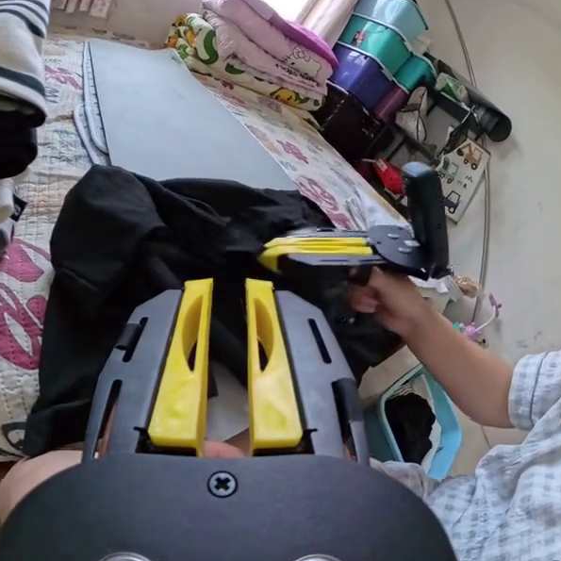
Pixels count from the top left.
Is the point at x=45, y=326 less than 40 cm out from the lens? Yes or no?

Yes

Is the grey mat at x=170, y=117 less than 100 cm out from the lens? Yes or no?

Yes

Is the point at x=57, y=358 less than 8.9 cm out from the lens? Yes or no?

No

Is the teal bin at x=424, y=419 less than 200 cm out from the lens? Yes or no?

Yes

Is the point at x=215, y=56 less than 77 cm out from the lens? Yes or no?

No

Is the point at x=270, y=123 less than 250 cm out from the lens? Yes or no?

Yes

